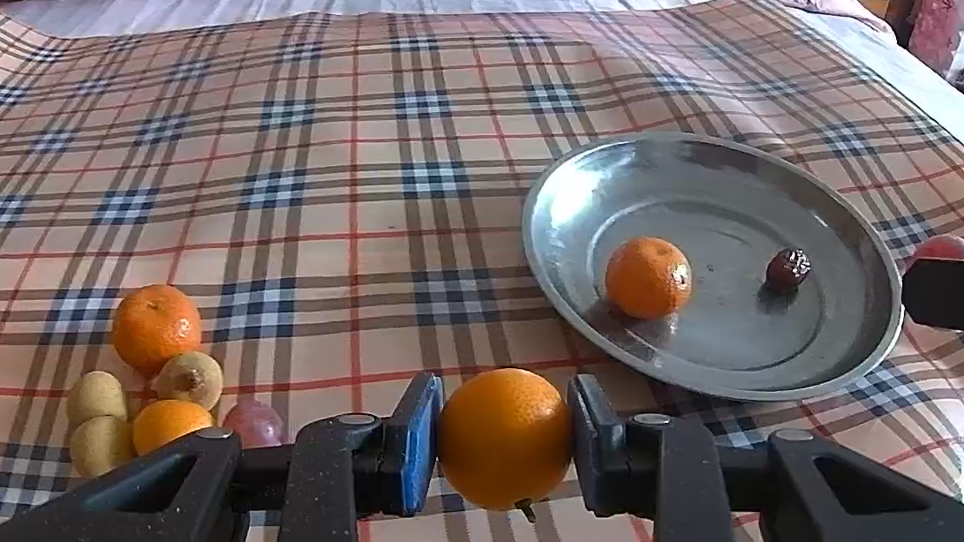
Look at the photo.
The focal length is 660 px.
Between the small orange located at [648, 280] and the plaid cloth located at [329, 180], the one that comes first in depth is the small orange.
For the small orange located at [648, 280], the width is 0.043 m.
